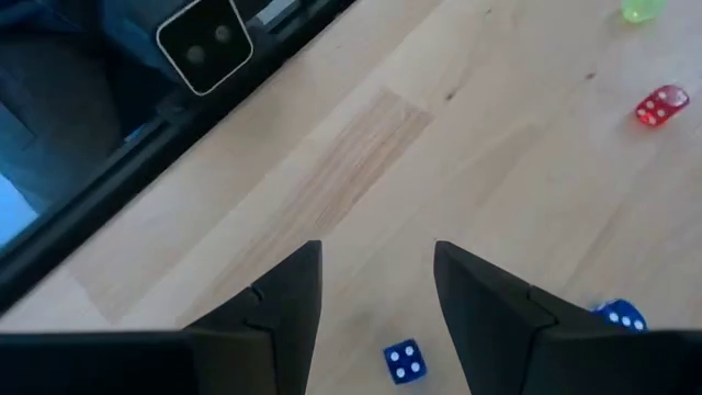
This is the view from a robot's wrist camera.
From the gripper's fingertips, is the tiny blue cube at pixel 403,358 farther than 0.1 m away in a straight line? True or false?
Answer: false
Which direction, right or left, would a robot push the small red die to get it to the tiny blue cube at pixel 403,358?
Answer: left
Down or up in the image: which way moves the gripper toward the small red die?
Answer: up
